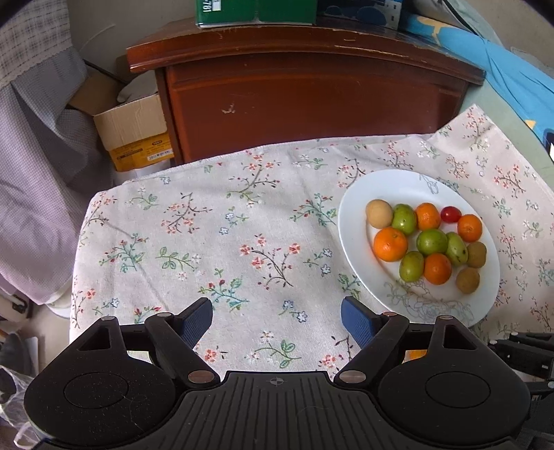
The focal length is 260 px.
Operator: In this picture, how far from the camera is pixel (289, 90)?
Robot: 258 mm
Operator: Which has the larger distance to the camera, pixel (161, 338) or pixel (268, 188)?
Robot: pixel (268, 188)
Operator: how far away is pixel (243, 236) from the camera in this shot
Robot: 248 mm
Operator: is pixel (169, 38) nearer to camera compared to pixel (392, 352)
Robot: no
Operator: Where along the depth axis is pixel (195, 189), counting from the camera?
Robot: 279 mm
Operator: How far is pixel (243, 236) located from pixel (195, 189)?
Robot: 87 mm
